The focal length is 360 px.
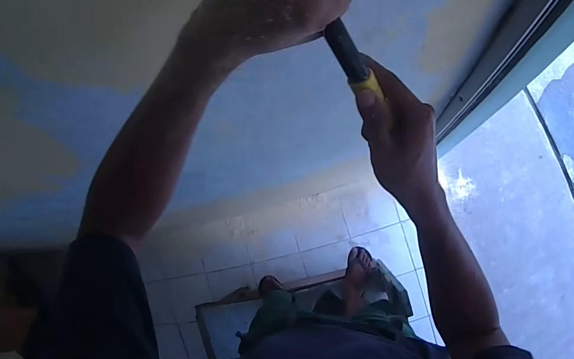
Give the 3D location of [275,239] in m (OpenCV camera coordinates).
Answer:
(-0.075, 0.377, 2.262)

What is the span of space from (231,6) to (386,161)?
18.8 centimetres

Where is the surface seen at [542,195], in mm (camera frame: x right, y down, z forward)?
(1767, 203, 2097)

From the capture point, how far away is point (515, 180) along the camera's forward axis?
2.150m

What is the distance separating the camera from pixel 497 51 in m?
0.547

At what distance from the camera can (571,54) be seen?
2.379 metres

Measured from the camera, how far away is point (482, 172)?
2.200m

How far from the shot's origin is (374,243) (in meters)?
2.190

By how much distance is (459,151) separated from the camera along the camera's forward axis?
89.03 inches

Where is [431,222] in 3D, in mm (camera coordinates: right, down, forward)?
(139, 46, 335)

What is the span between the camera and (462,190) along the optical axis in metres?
2.166

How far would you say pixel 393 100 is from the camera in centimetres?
29.4

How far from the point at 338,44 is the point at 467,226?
2242 millimetres

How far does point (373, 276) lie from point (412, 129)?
1.269 metres

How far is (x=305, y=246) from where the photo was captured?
2216 millimetres
